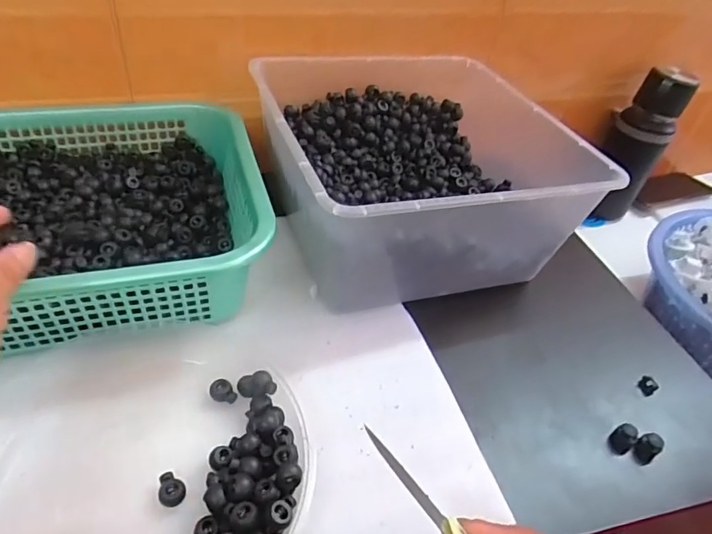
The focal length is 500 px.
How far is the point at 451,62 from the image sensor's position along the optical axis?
0.63 meters

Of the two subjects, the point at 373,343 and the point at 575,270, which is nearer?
the point at 373,343

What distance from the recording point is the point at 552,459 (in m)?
0.41

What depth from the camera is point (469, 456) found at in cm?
38.2

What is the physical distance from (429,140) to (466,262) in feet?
0.69

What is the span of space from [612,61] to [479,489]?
697mm

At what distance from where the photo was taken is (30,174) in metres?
0.52

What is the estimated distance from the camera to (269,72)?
556 mm

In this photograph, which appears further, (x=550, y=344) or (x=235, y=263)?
(x=550, y=344)

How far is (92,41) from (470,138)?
0.45 meters

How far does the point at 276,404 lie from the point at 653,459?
0.31m

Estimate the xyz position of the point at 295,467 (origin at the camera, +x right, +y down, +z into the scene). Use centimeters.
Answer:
(-4.1, 13.4, 33.3)

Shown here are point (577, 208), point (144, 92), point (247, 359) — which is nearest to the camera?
point (247, 359)

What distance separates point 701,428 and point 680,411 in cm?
2.0

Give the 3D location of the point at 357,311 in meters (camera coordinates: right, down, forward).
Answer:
(0.002, 0.044, 0.493)

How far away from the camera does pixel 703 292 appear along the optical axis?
576 millimetres

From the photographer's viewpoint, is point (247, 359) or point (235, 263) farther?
point (247, 359)

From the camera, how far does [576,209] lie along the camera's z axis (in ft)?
1.59

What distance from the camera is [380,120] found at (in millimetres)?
604

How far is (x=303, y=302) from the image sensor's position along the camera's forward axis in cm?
49.4

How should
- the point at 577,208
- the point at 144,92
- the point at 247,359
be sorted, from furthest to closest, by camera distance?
the point at 144,92 → the point at 577,208 → the point at 247,359

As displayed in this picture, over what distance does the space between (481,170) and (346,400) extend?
1.182ft

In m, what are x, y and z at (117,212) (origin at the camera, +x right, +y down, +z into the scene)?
(-0.235, -0.054, 0.486)
